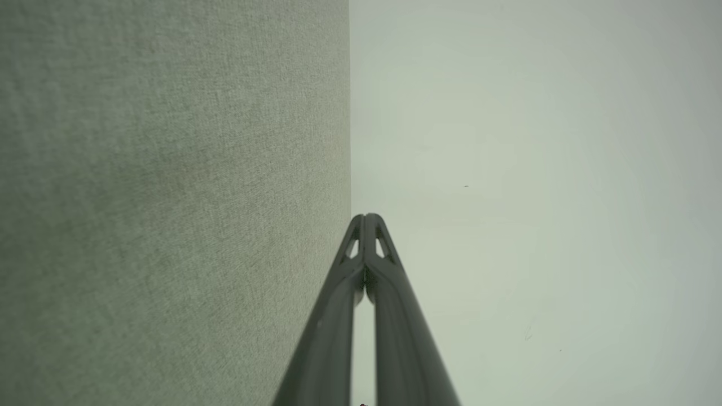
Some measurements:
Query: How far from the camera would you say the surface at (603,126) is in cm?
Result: 38.2 cm
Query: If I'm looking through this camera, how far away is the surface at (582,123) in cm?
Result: 38.5 cm
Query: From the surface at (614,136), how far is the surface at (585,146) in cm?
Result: 4.4 cm
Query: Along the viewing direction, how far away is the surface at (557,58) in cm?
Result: 37.2 cm
